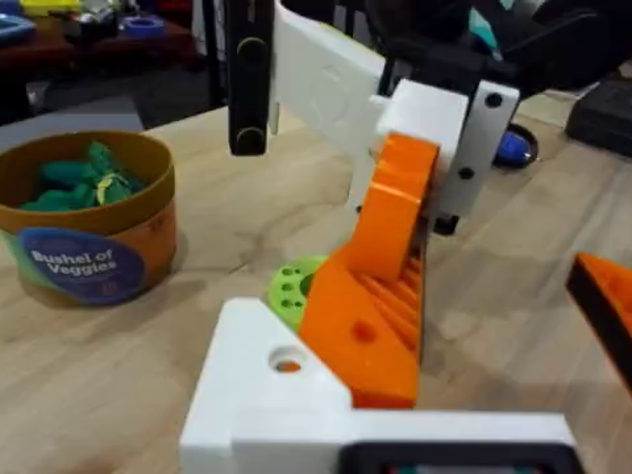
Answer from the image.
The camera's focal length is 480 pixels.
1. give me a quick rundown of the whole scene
A white and orange gripper mechanism fills the middle of the view over a light wood table, with a lime green disc with holes partly hidden behind it. On the left is a round tub labelled "Bushel of Veggies" with green items inside. The background is dim, with a second table holding some blue and purple items.
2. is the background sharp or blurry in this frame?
Blurry and fairly dark
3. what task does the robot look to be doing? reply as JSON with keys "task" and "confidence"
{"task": "tabletop manipulation, gripper positioned near an object on the table", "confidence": "low"}
4. Which of the bucket near column 80, row 229 and the surface at column 171, row 84 is at the greater distance from the camera?
The surface at column 171, row 84
